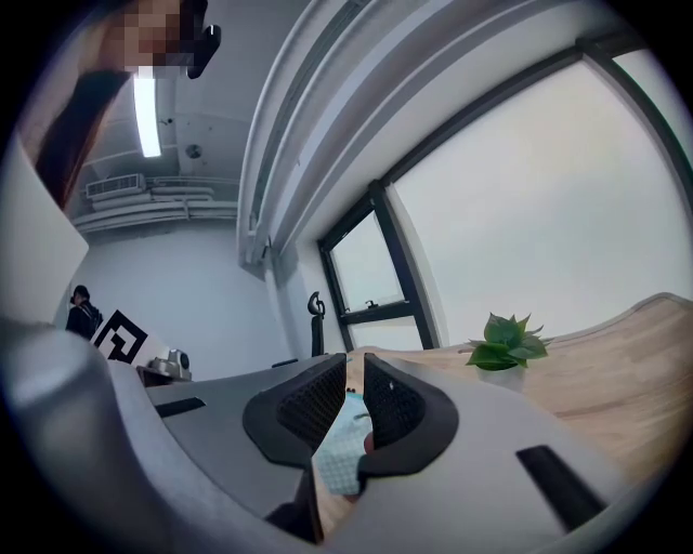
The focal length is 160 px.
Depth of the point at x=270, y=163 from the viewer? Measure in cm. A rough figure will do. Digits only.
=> 176
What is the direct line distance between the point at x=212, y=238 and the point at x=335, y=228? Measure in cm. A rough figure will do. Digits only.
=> 191
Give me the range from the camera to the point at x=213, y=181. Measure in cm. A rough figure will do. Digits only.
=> 178
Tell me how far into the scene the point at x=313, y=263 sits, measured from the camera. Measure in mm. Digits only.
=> 1650
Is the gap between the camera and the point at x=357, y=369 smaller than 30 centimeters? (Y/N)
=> N
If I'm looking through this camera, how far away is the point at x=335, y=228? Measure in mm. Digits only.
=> 1546
